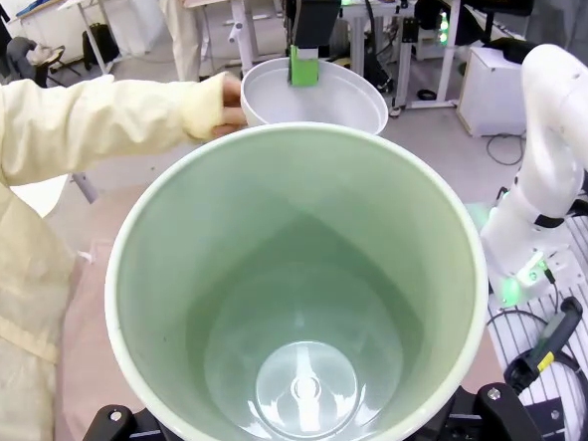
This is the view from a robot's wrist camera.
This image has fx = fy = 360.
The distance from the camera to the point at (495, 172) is 180 centimeters.
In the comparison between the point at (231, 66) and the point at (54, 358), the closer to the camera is the point at (54, 358).
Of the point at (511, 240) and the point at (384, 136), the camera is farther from the point at (384, 136).
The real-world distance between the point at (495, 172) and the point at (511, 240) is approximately 148 centimeters.
